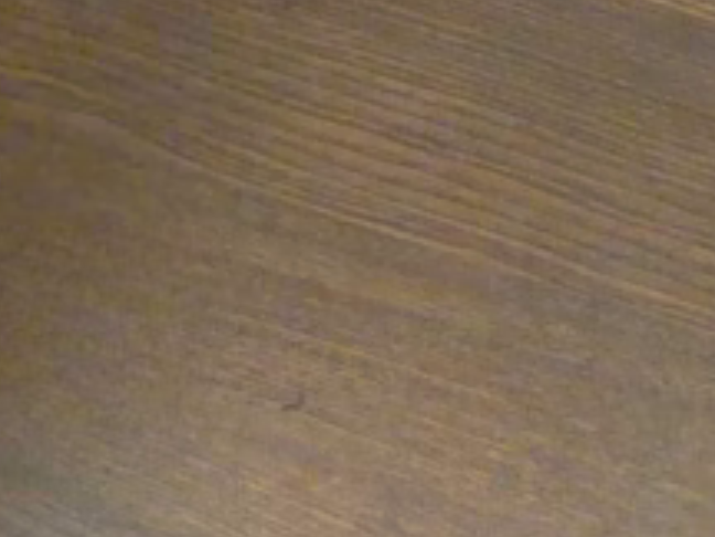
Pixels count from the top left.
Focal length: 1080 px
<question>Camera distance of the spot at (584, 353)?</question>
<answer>38 cm</answer>
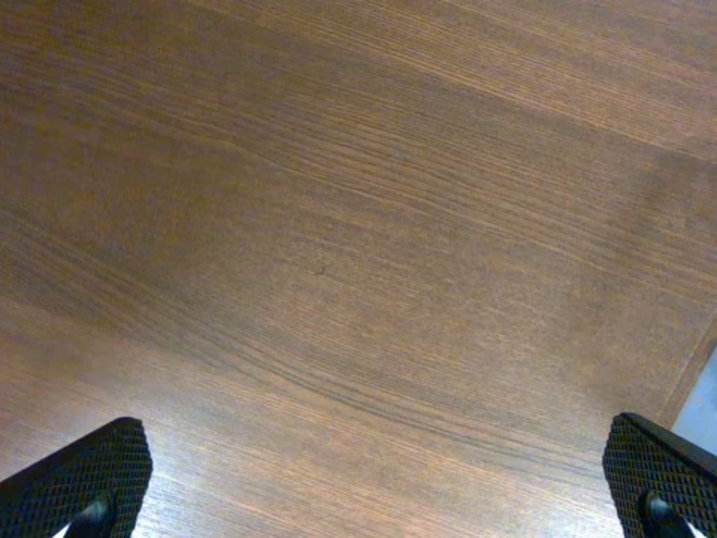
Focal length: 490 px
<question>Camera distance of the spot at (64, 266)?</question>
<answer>42 cm</answer>
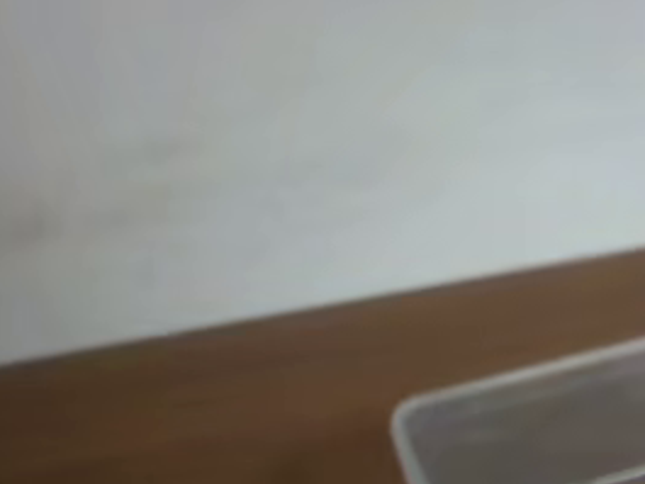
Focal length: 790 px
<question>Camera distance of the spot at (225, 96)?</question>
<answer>62 cm</answer>
